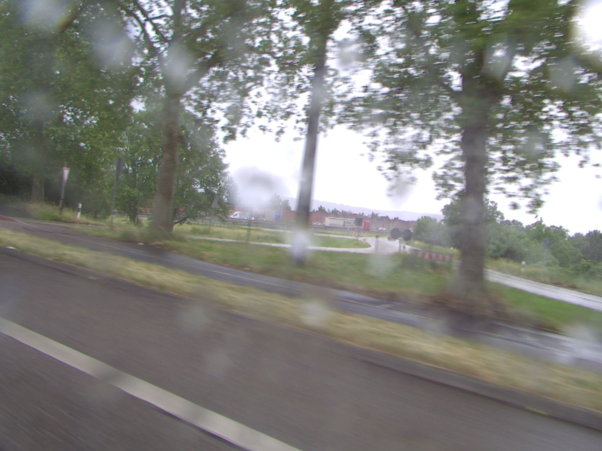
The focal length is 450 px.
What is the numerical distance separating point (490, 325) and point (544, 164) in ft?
13.8

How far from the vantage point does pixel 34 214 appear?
92.2ft

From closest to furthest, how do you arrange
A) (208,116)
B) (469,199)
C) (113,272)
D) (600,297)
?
(113,272) → (469,199) → (208,116) → (600,297)

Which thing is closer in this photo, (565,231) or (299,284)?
(299,284)

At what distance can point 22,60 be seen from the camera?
646 inches

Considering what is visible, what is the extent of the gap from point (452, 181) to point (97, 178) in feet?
83.3

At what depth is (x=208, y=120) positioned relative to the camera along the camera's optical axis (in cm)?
1896

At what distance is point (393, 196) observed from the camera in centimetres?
1430

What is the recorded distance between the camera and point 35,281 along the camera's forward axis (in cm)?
792

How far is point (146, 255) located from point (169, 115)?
5.50 meters

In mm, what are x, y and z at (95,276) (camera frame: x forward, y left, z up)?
(8788, 3746, -910)

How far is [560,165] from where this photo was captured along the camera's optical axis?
11.4m

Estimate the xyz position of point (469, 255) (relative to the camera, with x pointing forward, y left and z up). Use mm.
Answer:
(9477, -3654, -622)

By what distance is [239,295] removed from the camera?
25.3 feet

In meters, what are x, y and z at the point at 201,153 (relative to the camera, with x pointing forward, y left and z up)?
(18.70, 3.93, 2.79)

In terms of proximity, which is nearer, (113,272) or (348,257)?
(113,272)

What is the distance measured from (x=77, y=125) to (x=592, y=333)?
3200 cm

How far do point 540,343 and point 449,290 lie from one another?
2.65 metres

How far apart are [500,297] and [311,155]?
753 centimetres

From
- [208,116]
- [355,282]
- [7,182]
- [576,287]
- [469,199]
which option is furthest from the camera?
[7,182]

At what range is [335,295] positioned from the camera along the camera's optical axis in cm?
969

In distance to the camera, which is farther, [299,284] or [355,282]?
[355,282]

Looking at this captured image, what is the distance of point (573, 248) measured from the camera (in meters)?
51.6
